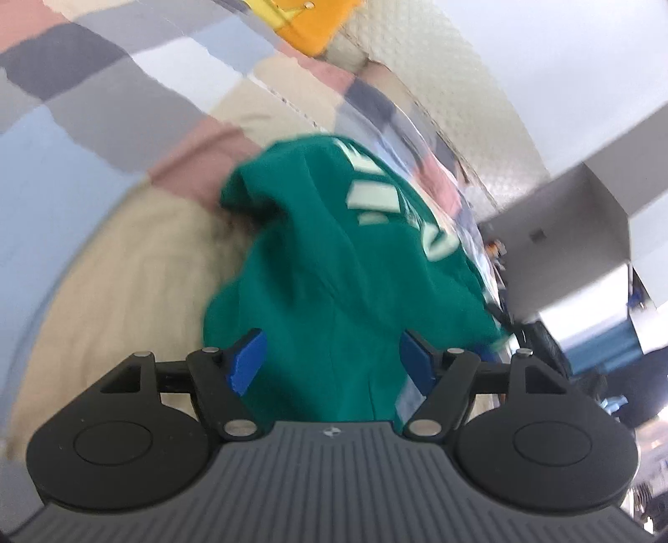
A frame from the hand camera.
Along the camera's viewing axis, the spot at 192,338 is 264 mm out.
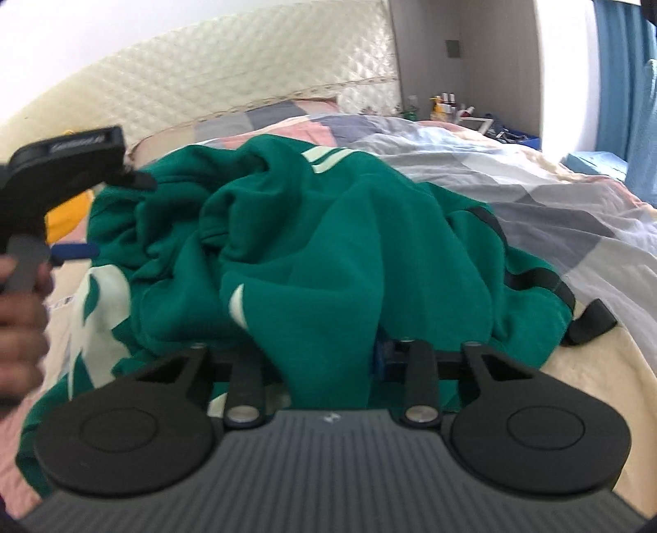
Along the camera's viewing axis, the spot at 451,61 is 1098 mm out.
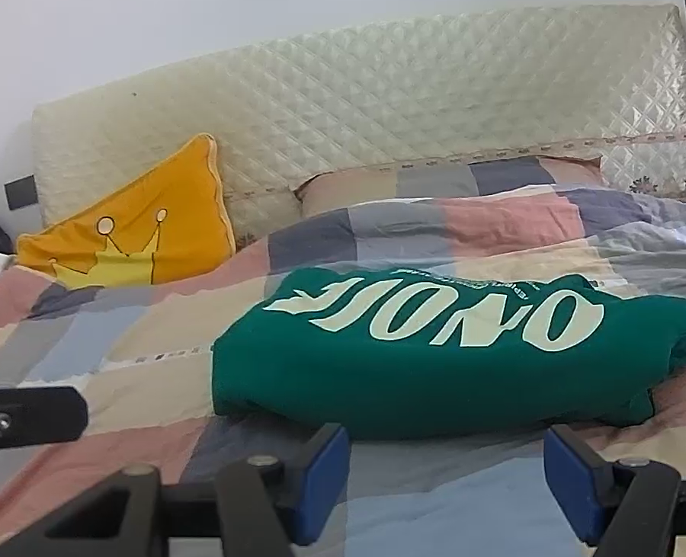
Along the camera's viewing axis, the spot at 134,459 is 543 mm out.
